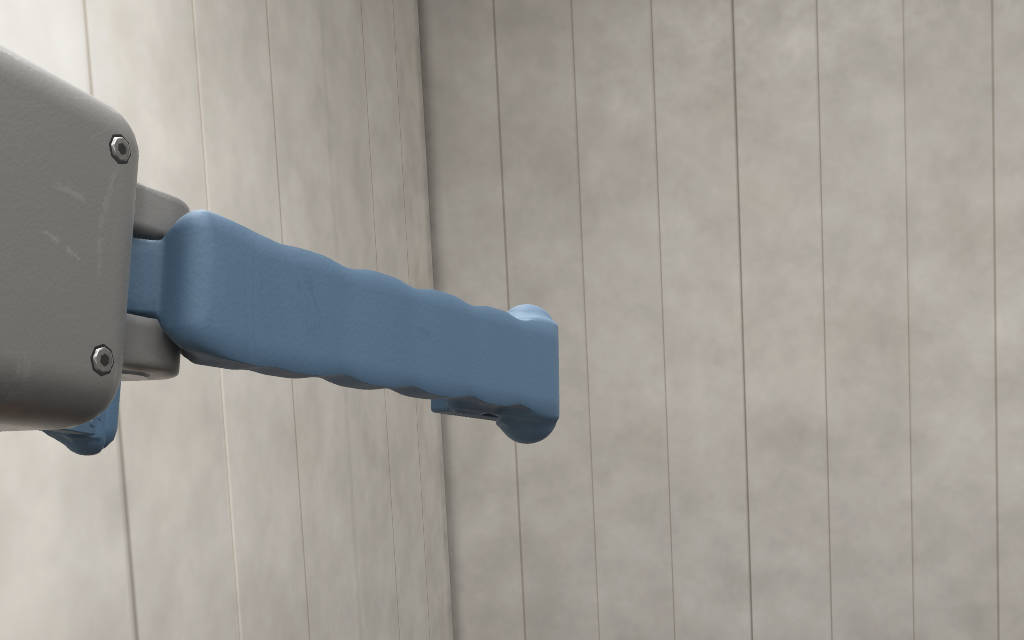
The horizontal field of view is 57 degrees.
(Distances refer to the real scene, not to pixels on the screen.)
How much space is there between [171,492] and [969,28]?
6.810 ft

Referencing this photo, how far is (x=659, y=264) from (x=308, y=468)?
3.796ft

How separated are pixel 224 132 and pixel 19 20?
1.418ft

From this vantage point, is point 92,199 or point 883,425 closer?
point 92,199

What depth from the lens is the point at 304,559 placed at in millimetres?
1586

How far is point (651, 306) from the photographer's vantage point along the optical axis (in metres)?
2.44

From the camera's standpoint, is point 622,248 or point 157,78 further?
point 622,248

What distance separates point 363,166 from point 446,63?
24.53 inches

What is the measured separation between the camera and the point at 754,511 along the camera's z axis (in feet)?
8.01

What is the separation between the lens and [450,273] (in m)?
2.52

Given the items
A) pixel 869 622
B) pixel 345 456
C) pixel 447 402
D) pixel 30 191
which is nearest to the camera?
pixel 30 191

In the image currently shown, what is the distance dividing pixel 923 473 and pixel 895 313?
40.8cm

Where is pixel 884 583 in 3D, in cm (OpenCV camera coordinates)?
(94.6, 66.9, 240.5)

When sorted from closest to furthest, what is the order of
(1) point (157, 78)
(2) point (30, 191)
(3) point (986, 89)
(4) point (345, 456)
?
(2) point (30, 191), (1) point (157, 78), (4) point (345, 456), (3) point (986, 89)

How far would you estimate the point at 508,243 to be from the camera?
97.86 inches

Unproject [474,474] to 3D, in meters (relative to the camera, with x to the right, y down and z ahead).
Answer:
(-0.101, 0.416, 2.554)

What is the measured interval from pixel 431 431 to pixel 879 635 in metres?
1.26

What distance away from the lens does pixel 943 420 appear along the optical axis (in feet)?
7.71

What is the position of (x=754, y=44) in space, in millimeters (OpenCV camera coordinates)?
(600, -682, 2345)

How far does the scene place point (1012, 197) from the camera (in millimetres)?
2280

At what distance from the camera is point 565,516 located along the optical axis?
252.4cm

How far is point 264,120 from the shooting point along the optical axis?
1491 millimetres

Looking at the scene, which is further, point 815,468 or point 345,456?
point 815,468
